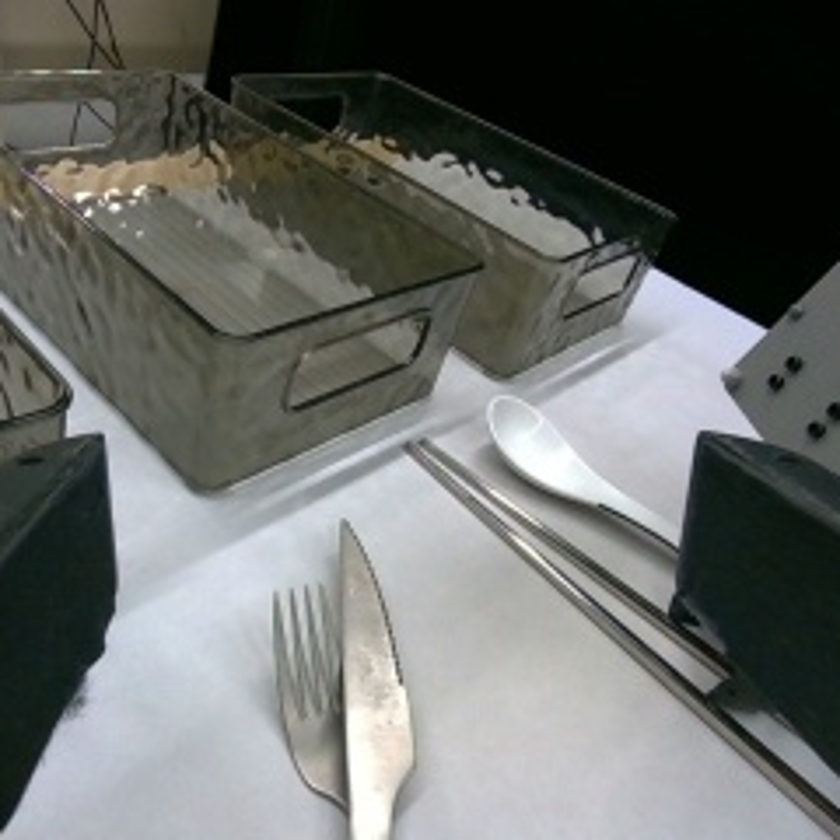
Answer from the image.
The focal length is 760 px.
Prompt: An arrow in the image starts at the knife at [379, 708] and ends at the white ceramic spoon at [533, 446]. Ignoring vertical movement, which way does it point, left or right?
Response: right

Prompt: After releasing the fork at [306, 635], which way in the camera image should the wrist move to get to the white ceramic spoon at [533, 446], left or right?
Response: right

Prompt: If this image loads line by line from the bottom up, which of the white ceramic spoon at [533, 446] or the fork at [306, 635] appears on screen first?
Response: the fork

